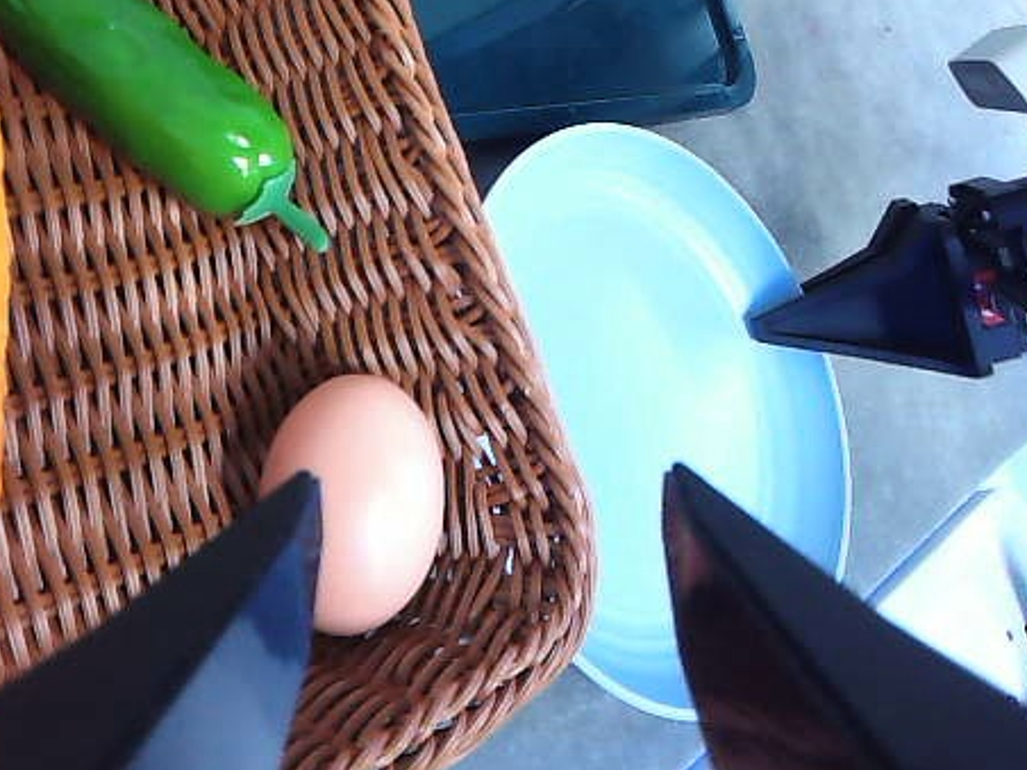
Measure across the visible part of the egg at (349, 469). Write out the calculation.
Physical size: about 5.4 cm
Edges: (316, 389), (406, 602)
Apparent size = sqrt((406 - 316)^2 + (602 - 389)^2) = 231 px
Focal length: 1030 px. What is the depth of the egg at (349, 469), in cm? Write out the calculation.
Distance from the camera = focal length * physical size / apparent size = 1030 * 5.4 / 231 = 24.1 cm
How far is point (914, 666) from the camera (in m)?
0.081
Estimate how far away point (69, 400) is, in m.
0.236
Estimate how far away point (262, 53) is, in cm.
27.7
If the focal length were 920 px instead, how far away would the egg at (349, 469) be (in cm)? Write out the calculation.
Distance from the camera = focal length * physical size / apparent size = 920 * 5.4 / 231 = 21.5 cm
